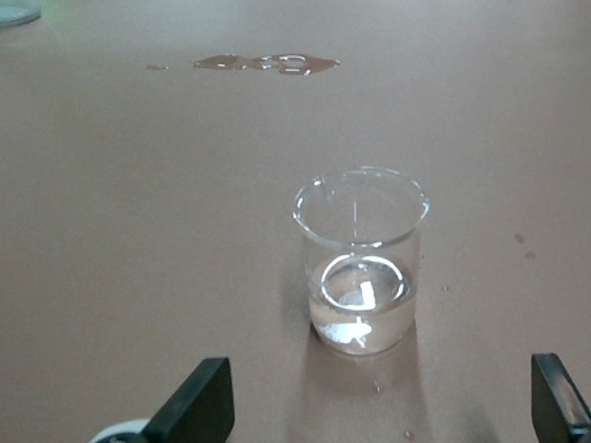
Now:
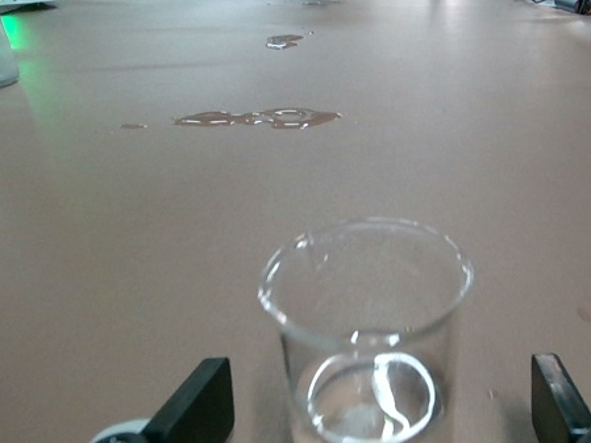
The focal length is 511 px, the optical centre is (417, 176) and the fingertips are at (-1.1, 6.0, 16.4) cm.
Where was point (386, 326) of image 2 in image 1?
[373, 240]
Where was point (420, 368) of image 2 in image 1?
[394, 268]
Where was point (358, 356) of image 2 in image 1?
[354, 256]
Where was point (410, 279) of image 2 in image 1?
[390, 207]
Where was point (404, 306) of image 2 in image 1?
[385, 228]
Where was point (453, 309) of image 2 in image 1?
[419, 229]
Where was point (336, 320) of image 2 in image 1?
[337, 234]
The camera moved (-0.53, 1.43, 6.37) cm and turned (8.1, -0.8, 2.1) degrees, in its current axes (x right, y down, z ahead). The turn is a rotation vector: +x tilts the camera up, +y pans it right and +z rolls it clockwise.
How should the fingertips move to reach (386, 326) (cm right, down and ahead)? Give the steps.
Same point in image 1: (373, 240)
Lens distortion: small
Corrected for the turn = (373, 240) rotated by (-8.1, 0.8, -2.1) degrees = (383, 317)
Shift in y = 317 - 326 = -9 px, too small to triangulate
Depth ~ 19.2 cm
Right of the camera = (x - centre x) * depth / focal length = (386 - 417) * 19.2 / 511 = -1.2 cm
Down from the camera = (y - centre y) * depth / focal length = (326 - 176) * 19.2 / 511 = 5.6 cm
Offset = (right, down, depth) - fingertips = (-1.2, 5.6, 19.2) - (-1.1, 6.0, 16.4) = (-0.1, -0.4, 2.8) cm
Between the fingers? no
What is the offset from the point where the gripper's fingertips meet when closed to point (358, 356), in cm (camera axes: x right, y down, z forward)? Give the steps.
Same point in image 1: (354, 256)
Lens distortion: small, but there's too little parallax to triangulate reliably
Depth ~ 17.7 cm
Right of the camera = (x - centre x) * depth / focal length = (358 - 417) * 17.7 / 511 = -2.0 cm
Down from the camera = (y - centre y) * depth / focal length = (356 - 176) * 17.7 / 511 = 6.2 cm
Offset = (right, down, depth) - fingertips = (-2.0, 6.2, 17.7) - (-1.1, 6.0, 16.4) = (-0.9, 0.2, 1.3) cm
Between the fingers? maybe
